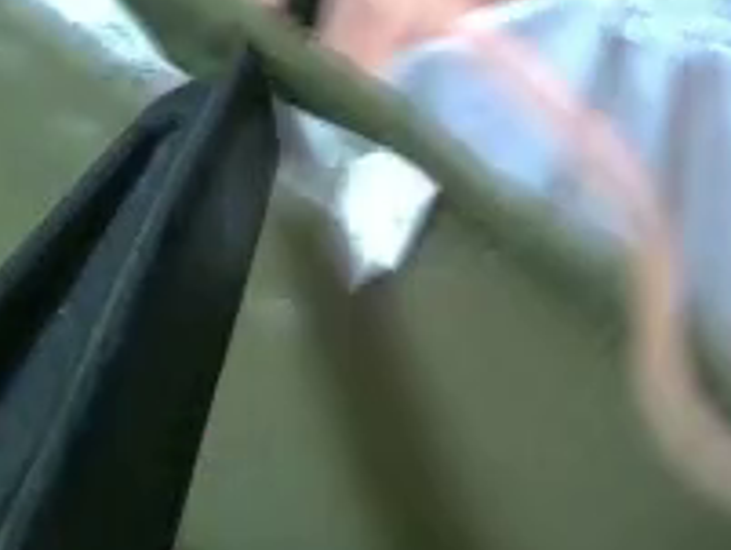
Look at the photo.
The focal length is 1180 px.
Query: If you stretched a string from the spot at pixel 696,85 straight to the spot at pixel 627,74, how long would it be?
Result: 2.2 centimeters
Query: Can you tell how far the spot at pixel 452,71 is from the camera?
Result: 37.1 centimeters
Query: Distance of the spot at pixel 496,78 relative to the spot at pixel 452,71?
Result: 1.5 centimeters
